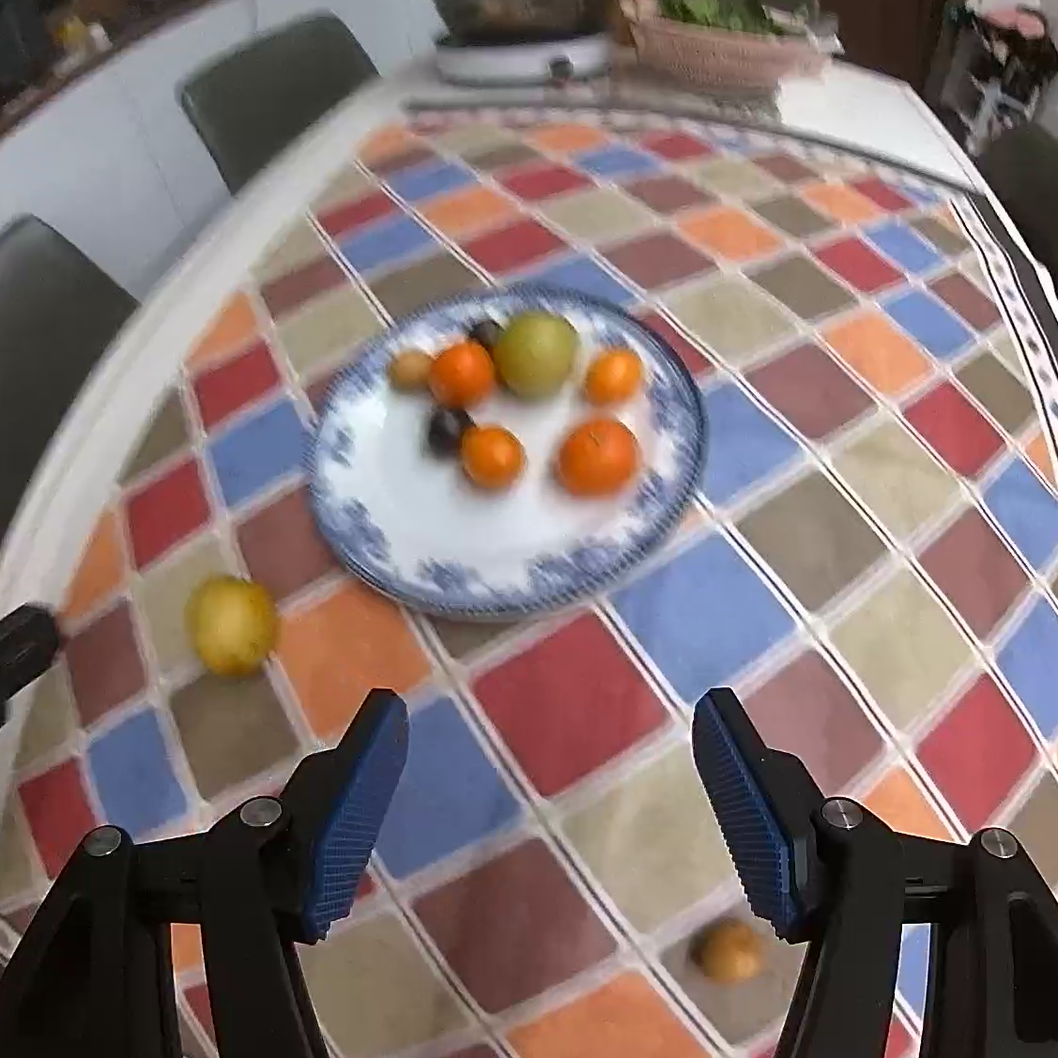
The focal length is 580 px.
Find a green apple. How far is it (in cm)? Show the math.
Location: (535, 353)
Edge pixels: (501, 331), (571, 378)
Apparent span = sqrt((571 - 501)^2 + (378 - 331)^2) = 84 px
Actual span ≈ 4.5 cm
Depth = focal length * actual span / apparent span = 580 * 4.5 / 84 = 31.1 cm
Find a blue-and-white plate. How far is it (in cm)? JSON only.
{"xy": [392, 517], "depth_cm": 28.9}
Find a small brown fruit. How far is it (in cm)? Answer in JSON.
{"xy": [728, 951], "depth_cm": 17.9}
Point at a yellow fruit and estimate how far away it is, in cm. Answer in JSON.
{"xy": [230, 625], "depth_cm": 23.1}
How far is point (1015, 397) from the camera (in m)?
0.317
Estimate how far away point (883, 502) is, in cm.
28.5
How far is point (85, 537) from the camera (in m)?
0.306
